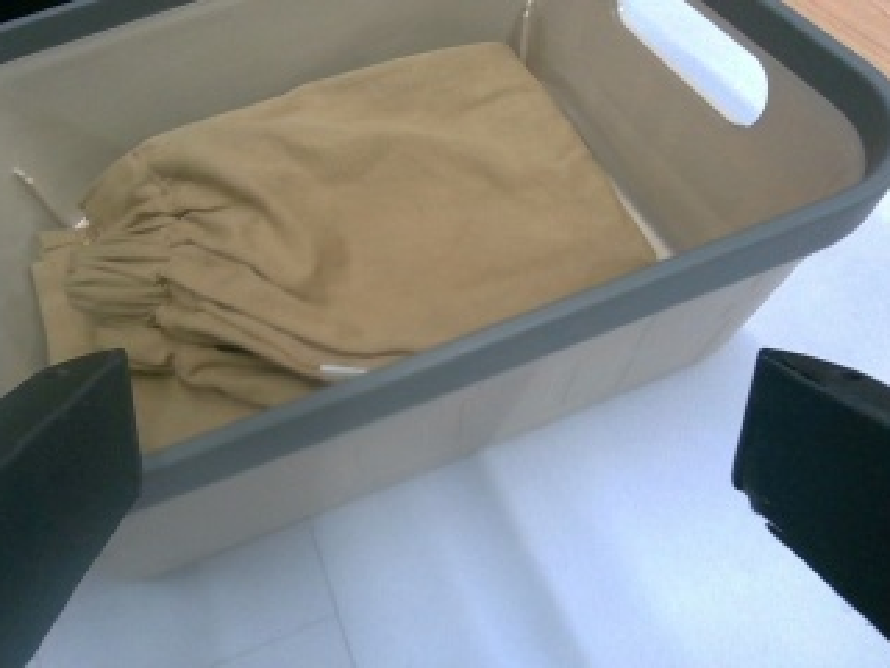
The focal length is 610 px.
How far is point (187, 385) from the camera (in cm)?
21.4
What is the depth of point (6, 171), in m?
0.243
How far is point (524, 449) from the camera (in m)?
0.204
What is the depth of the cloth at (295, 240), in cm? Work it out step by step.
Physical size ≈ 22.3 cm
Opposite edges: (50, 333), (576, 135)
Size in the image = √((576 - 50)² + (333 - 135)²) = 562 px
Depth = focal length · physical size / size in the image = 610 · 22.3 / 562 = 24.2 cm
